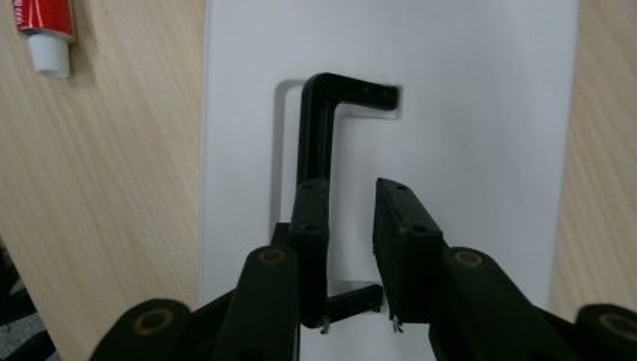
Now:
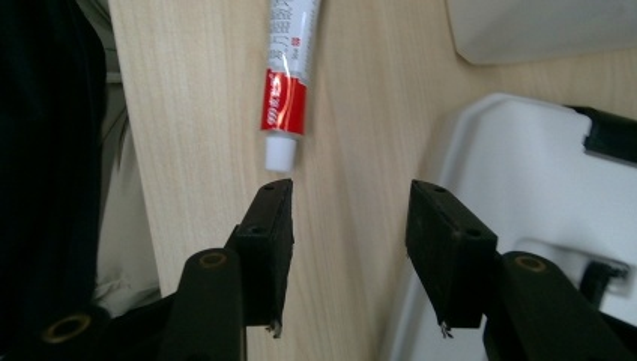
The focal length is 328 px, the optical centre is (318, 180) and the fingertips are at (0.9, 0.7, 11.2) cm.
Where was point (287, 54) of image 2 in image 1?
out of view
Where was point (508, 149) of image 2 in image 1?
out of view
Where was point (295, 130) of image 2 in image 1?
[57, 28]
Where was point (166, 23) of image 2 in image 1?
out of view
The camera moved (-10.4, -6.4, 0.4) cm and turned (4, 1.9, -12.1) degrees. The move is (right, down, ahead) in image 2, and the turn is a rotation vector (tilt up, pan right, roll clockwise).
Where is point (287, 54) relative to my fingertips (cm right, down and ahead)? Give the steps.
Same point in image 1: out of view, so can't triangulate
Depth ≈ 15.1 cm
Right of the camera = (x − centre x) × depth ÷ focal length = (287 − 318) × 15.1 ÷ 328 = -1.4 cm
Down from the camera = (y − centre y) × depth ÷ focal length = (54 − 180) × 15.1 ÷ 328 = -5.8 cm
From the fingertips = (right, down, depth) − fingertips = (-1.4, -5.8, 15.1) − (0.9, 0.7, 11.2) = (-2.3, -6.5, 3.9) cm
Between the fingers? no
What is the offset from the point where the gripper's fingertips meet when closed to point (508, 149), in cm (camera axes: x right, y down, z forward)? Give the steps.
Same point in image 1: out of view, so can't triangulate
Depth ≈ 14.8 cm
Right of the camera = (x − centre x) × depth ÷ focal length = (508 − 318) × 14.8 ÷ 328 = 8.6 cm
Down from the camera = (y − centre y) × depth ÷ focal length = (149 − 180) × 14.8 ÷ 328 = -1.4 cm
From the fingertips = (right, down, depth) − fingertips = (8.6, -1.4, 14.8) − (0.9, 0.7, 11.2) = (7.7, -2.1, 3.6) cm
Between the fingers? no
